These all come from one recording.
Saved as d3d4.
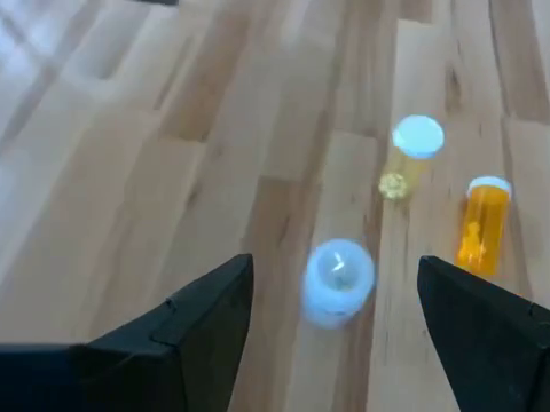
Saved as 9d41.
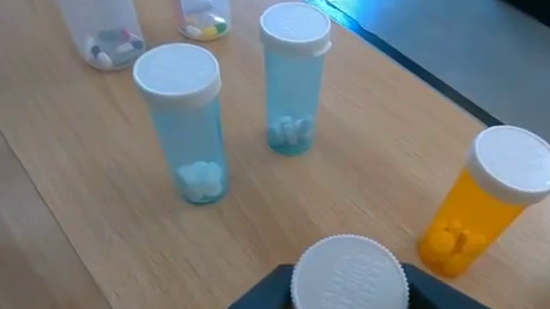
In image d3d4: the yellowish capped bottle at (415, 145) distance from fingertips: 0.121 m.
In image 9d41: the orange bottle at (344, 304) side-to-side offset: 0.004 m left.
